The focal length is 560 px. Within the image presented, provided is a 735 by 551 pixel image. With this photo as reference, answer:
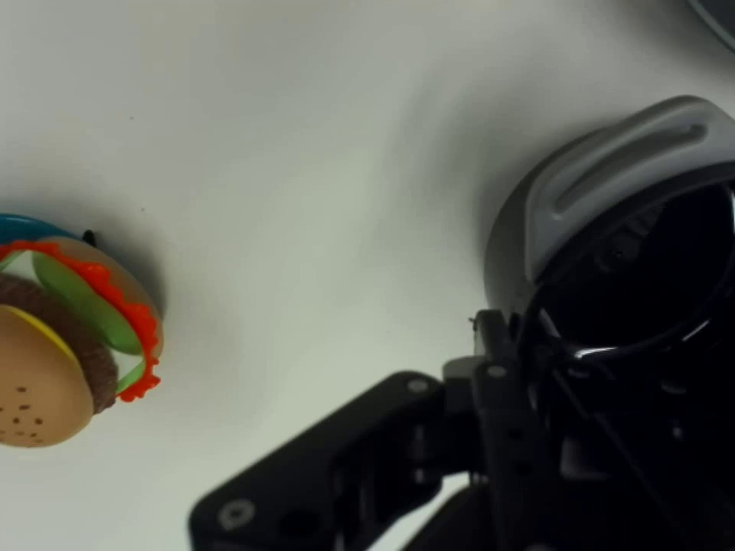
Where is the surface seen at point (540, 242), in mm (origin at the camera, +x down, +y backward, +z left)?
(-9, -147, -46)

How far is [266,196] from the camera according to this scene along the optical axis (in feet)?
0.75

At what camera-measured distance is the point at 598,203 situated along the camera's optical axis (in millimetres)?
140

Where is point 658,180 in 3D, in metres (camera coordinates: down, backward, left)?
(-0.024, -0.136, -0.072)

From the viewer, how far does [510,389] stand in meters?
0.12

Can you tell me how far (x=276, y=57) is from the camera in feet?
0.67

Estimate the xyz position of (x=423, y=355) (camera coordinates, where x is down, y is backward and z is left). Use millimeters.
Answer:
(37, -256, -26)

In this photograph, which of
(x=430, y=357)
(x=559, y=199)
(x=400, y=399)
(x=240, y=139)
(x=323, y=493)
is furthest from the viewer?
(x=430, y=357)

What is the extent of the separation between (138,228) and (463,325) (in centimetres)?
14.5

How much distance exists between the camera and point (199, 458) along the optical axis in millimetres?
302

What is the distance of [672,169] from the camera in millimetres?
135

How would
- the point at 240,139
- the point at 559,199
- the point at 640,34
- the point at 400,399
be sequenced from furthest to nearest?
1. the point at 240,139
2. the point at 640,34
3. the point at 559,199
4. the point at 400,399

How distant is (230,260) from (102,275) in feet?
0.16

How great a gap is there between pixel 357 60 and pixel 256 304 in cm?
11.3

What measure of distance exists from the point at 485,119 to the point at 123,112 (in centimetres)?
13.6

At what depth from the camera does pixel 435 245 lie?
0.23m

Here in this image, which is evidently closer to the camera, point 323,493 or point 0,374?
point 323,493

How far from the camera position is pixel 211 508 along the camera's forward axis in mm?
89

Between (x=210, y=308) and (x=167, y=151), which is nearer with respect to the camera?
(x=167, y=151)

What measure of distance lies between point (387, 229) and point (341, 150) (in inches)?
1.43

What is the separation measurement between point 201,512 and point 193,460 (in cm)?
23.4

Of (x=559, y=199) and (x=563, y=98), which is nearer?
(x=559, y=199)

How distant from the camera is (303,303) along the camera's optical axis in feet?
0.82
